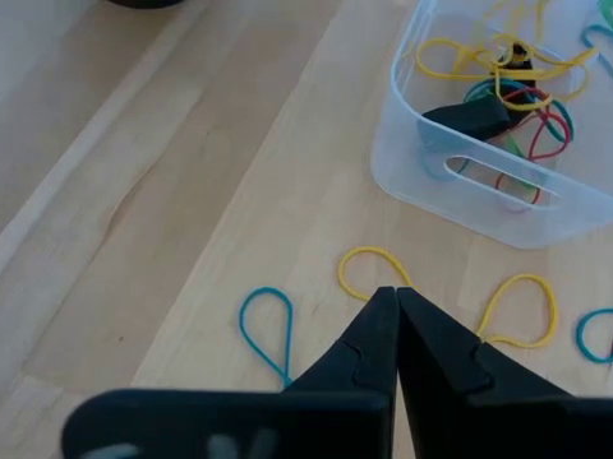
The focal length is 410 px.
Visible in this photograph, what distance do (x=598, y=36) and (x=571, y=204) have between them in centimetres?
23.9

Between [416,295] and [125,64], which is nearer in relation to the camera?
[416,295]

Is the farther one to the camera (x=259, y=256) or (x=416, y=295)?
(x=259, y=256)

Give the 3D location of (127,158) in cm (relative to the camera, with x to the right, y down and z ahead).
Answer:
(-10.2, -4.0, 24.5)

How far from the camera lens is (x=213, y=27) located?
0.288 meters

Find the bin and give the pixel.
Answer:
[530, 204]

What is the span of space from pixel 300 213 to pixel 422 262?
0.076 metres

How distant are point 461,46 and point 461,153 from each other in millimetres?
162

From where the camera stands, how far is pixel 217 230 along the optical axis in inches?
9.20

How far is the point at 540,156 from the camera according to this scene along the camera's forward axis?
10.64 inches

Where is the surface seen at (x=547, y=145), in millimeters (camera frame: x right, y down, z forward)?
(169, -59, 276)

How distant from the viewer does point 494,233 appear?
24.2 cm

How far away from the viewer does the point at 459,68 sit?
0.294m

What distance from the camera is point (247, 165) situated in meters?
0.250

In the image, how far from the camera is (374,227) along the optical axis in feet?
0.795

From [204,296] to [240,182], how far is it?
6.9 centimetres

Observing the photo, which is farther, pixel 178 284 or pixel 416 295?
pixel 178 284

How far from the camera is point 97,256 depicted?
22.3cm
